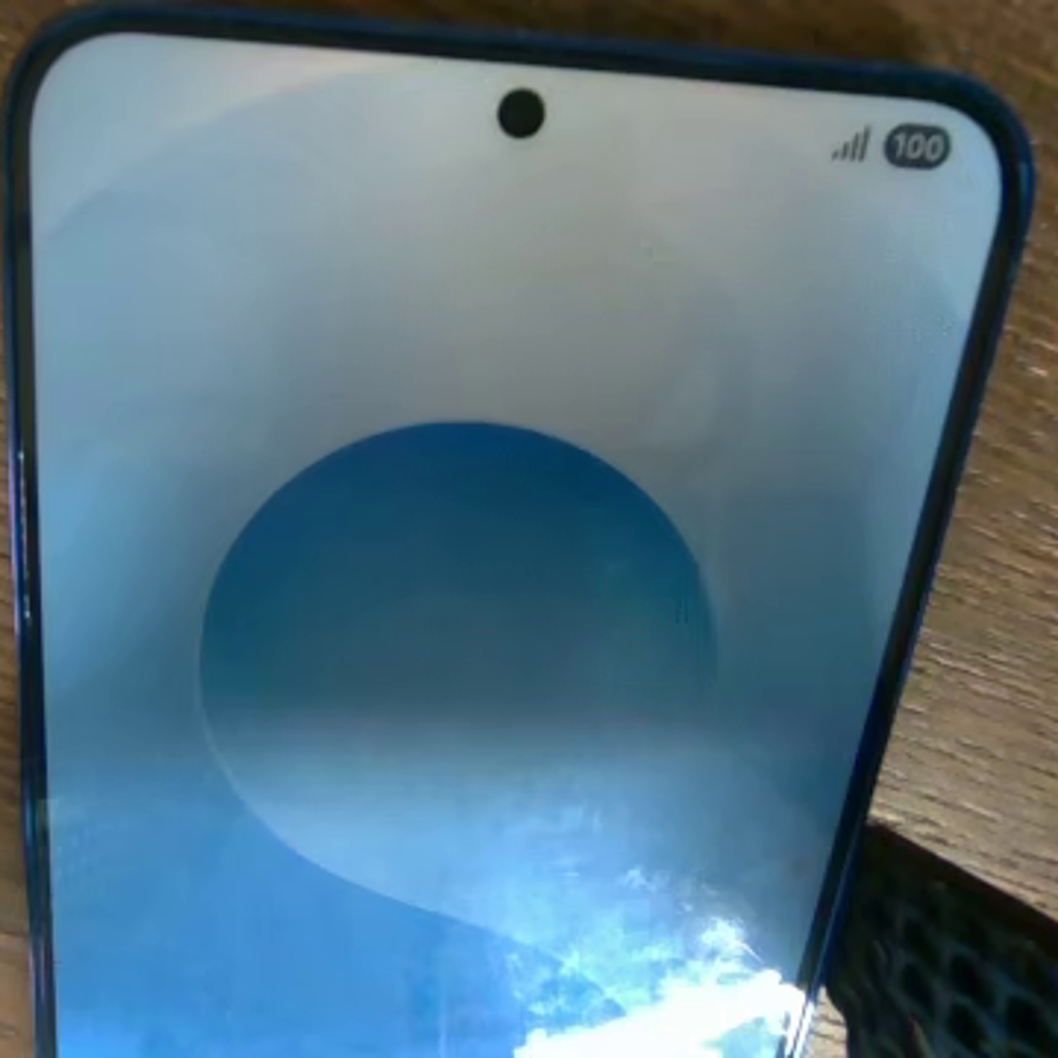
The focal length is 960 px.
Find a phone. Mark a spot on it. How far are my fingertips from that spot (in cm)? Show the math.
Where the fingertips would meet: pixel (384, 869), depth: about 9.5 cm
Phone: pixel (504, 312), depth: about 7.5 cm
Forward = object depth - fingertip depth = 7.5 - 9.5 = -2.0 cm
Right of the fingertips: about 1.0 cm
Down from the fingertips: about -5.1 cm
Total distance = sqrt(forward^2 + right^2 + down^2) = sqrt((-2.0)^2 + 1.0^2 + (-5.1)^2) = 5.6 cm
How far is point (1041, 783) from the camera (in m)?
0.097
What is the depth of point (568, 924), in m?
0.092
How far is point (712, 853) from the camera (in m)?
0.090
